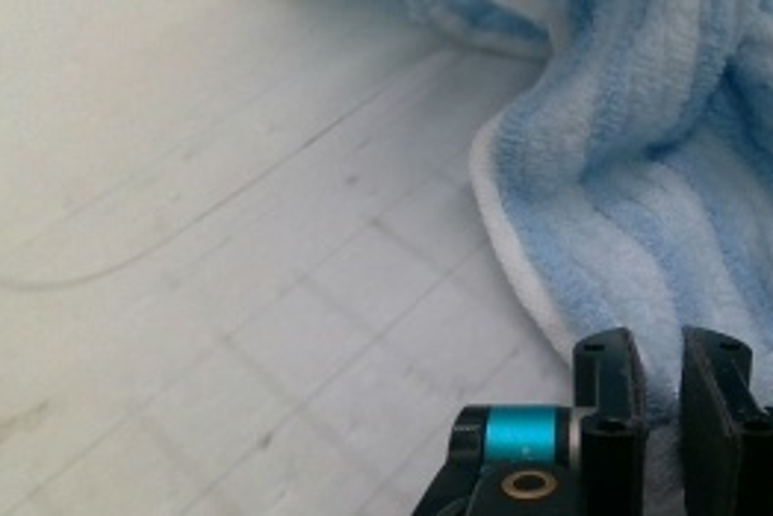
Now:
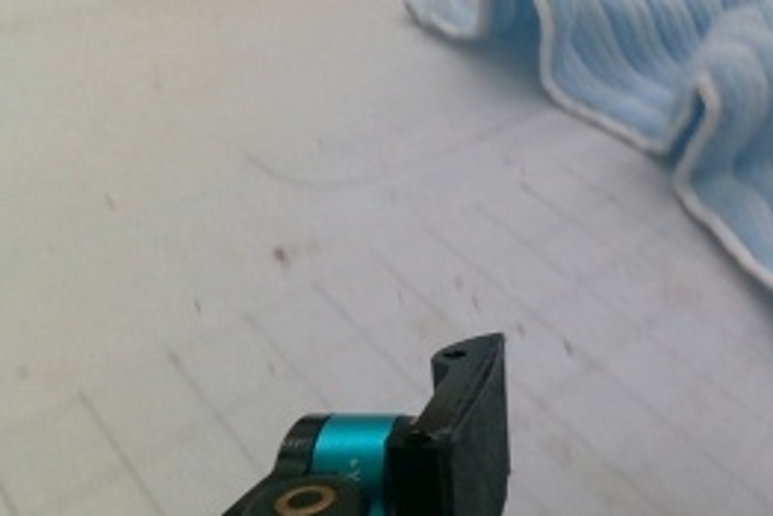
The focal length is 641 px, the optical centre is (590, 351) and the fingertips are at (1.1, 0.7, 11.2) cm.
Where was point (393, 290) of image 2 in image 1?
[161, 476]
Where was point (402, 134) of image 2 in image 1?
[193, 160]
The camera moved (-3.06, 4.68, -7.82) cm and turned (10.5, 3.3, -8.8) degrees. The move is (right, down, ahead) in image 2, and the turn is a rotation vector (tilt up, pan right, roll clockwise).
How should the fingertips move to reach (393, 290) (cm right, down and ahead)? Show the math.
Same point in image 1: (161, 476)
Lens distortion: small
With the camera's turn undone = (161, 476) rotated by (-10.5, -3.3, 8.8) degrees = (59, 534)
Parallax in x = 59 - 393 = -334 px
Pixels from centre = 59 - 590 = -531 px
Depth = (focal length × move right - pixels from centre × move ahead) / parallax = (641 × (-3.06) - (-531) × (-7.82)) / (-334) = (-1961.46 - 4152.42) / (-334) = -6113.88 / (-334) = 18.3 cm
Right of the camera = (x - centre x) × depth / focal length = (393 - 590) × 18.3 / 641 = -5.6 cm
Down from the camera = (y - centre y) × depth / focal length = (290 - 351) × 18.3 / 641 = -1.7 cm
From the fingertips = (right, down, depth) - fingertips = (-5.6, -1.7, 18.3) - (1.1, 0.7, 11.2) = (-6.7, -2.4, 7.1) cm
Between the fingers? no
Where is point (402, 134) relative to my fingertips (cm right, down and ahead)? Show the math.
Same point in image 1: (193, 160)
Lens distortion: small
With the camera's turn undone = (193, 160) rotated by (-10.5, -3.3, 8.8) degrees = (185, 218)
Parallax in x = 185 - 402 = -217 px
Pixels from centre = 185 - 590 = -405 px
Depth = (focal length × move right - pixels from centre × move ahead) / parallax = (641 × (-3.06) - (-405) × (-7.82)) / (-217) = (-1961.46 - 3167.1) / (-217) = -5128.56 / (-217) = 23.6 cm
Right of the camera = (x - centre x) × depth / focal length = (402 - 590) × 23.6 / 641 = -6.9 cm
Down from the camera = (y - centre y) × depth / focal length = (134 - 351) × 23.6 / 641 = -8.0 cm
From the fingertips = (right, down, depth) - fingertips = (-6.9, -8.0, 23.6) - (1.1, 0.7, 11.2) = (-8.0, -8.7, 12.4) cm
Between the fingers? no
